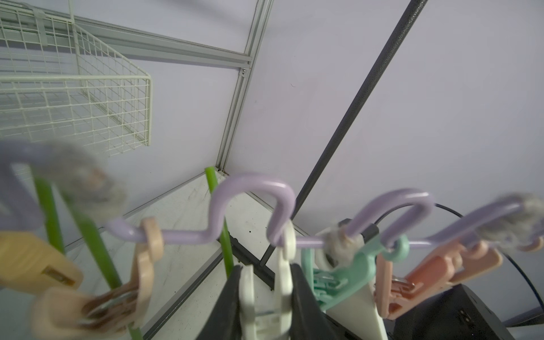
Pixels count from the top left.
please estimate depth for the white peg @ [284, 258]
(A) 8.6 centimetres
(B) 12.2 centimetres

(A) 8.6 centimetres

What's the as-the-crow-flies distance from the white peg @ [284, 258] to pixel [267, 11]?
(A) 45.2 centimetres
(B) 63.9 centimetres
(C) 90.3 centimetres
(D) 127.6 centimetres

(B) 63.9 centimetres

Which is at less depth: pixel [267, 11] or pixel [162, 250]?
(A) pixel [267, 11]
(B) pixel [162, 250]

(B) pixel [162, 250]

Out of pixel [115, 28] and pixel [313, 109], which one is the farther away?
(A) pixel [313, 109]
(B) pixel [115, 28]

(A) pixel [313, 109]

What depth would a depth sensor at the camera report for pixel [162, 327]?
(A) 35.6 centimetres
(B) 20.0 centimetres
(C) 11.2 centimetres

(A) 35.6 centimetres

